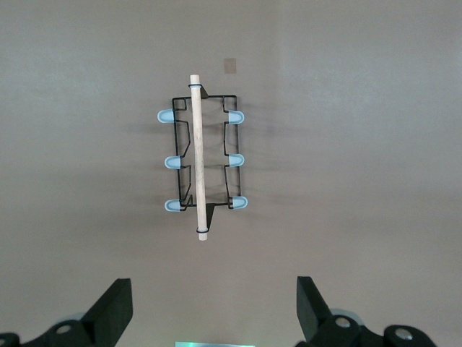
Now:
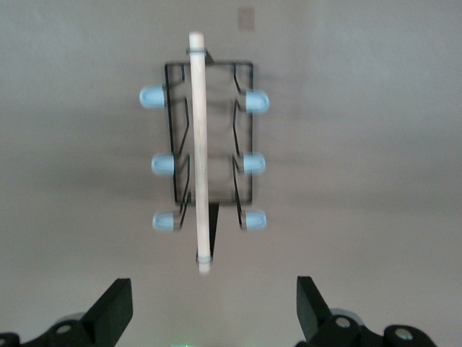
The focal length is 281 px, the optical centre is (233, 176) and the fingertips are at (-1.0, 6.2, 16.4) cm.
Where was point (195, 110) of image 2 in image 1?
[195, 122]
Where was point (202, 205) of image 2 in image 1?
[200, 188]
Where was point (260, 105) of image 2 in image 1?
[238, 118]
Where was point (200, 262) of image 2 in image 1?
[199, 231]
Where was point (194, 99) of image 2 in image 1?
[194, 115]
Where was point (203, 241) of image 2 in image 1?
[201, 215]
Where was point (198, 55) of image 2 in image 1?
[196, 87]
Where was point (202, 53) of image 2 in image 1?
[199, 86]
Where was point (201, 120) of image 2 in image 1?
[199, 128]
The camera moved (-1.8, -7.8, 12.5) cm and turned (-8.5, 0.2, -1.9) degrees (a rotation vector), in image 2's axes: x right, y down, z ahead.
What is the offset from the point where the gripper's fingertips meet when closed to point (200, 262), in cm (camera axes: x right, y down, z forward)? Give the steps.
In image 1: (199, 231)
Lens distortion: small
Corrected for the turn = (199, 231) rotated by (8.5, -0.2, 1.9) degrees = (198, 188)
Parallax in y = 188 - 262 = -74 px
Pixels from centre = 188 - 176 = 12 px
Depth = (focal length * move down - pixels from centre * move ahead) / parallax = (281 * (-7.8) - 12 * 12.5) / (-74) = (-2191.8 - 150) / (-74) = -2341.8 / (-74) = 31.6 cm
Right of the camera = (x - centre x) * depth / focal length = (200 - 233) * 31.6 / 281 = -3.7 cm
Down from the camera = (y - centre y) * depth / focal length = (262 - 176) * 31.6 / 281 = 9.7 cm
Offset = (right, down, depth) - fingertips = (-3.7, 9.7, 31.6) - (-1.0, 6.2, 16.4) = (-2.7, 3.5, 15.2) cm
Between the fingers? no
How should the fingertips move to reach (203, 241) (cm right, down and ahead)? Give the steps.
In image 1: (201, 215)
Lens distortion: small
Corrected for the turn = (201, 215) rotated by (8.5, -0.2, 1.9) degrees = (200, 172)
Parallax in y = 172 - 241 = -69 px
Pixels from centre = 172 - 176 = -4 px
Depth = (focal length * move down - pixels from centre * move ahead) / parallax = (281 * (-7.8) - (-4) * 12.5) / (-69) = (-2191.8 - (-50)) / (-69) = -2141.8 / (-69) = 31.0 cm
Right of the camera = (x - centre x) * depth / focal length = (203 - 233) * 31.0 / 281 = -3.3 cm
Down from the camera = (y - centre y) * depth / focal length = (241 - 176) * 31.0 / 281 = 7.2 cm
Offset = (right, down, depth) - fingertips = (-3.3, 7.2, 31.0) - (-1.0, 6.2, 16.4) = (-2.3, 1.0, 14.6) cm
Between the fingers? no
